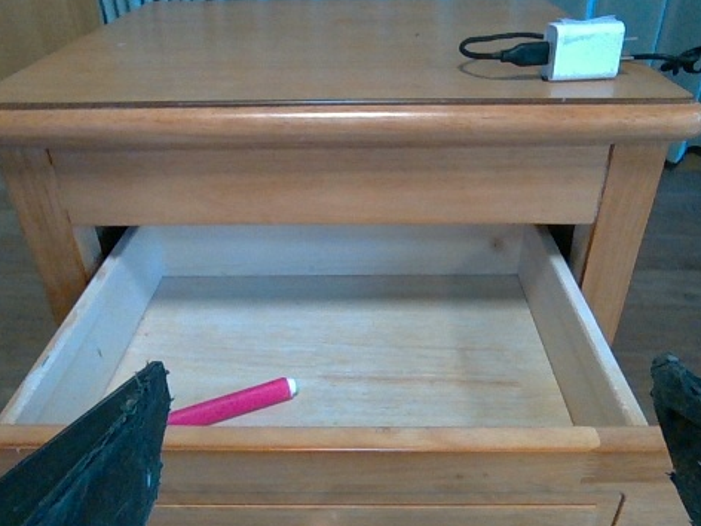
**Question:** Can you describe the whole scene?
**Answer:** A wooden table stands with its drawer pulled open, and a pink marker-like stick lies inside near the front. On the tabletop there is a white block with black cables. Two dark gripper fingers show at the lower left and right edges of the view.

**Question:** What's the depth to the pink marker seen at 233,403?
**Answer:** The depth is 41.1 cm.

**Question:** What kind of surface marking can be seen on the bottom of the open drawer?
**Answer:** The bottom of the drawer has a faint, streaky wood grain.

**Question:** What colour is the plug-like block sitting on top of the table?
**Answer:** The block on top of the table is white.

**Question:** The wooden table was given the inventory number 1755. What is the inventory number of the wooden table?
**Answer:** Number 1755.

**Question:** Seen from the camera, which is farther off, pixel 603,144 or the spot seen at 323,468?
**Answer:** That would be pixel 603,144.

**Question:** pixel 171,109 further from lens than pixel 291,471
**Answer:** Yes

